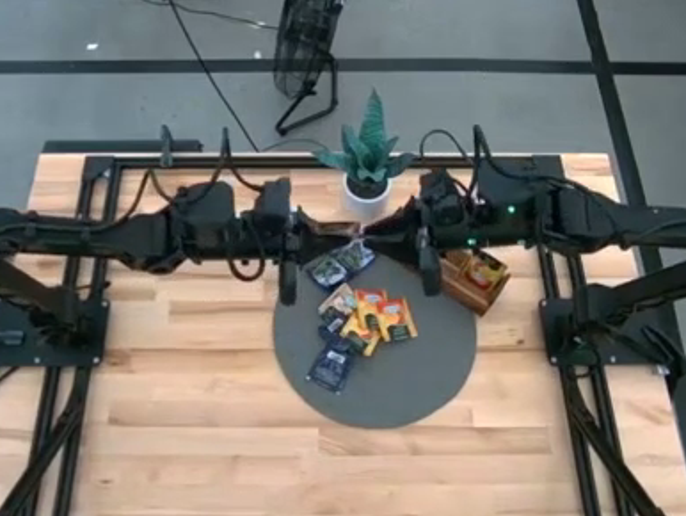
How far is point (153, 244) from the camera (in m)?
0.718
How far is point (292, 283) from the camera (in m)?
0.689
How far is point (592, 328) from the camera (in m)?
0.908
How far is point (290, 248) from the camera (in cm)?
72.9
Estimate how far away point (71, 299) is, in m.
0.918
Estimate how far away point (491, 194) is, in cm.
61.7
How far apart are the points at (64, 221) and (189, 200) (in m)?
0.162
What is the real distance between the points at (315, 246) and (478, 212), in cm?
21.4
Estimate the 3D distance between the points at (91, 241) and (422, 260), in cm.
40.1
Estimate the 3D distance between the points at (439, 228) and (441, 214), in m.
0.037
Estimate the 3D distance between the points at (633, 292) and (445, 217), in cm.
39.1
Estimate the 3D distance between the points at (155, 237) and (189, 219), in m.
0.086
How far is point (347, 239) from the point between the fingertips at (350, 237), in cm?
1.1
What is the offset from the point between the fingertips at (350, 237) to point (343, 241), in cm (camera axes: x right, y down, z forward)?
-1.0, 0.5, -0.9
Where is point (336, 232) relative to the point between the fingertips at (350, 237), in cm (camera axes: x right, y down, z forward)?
-2.0, -0.7, -0.7
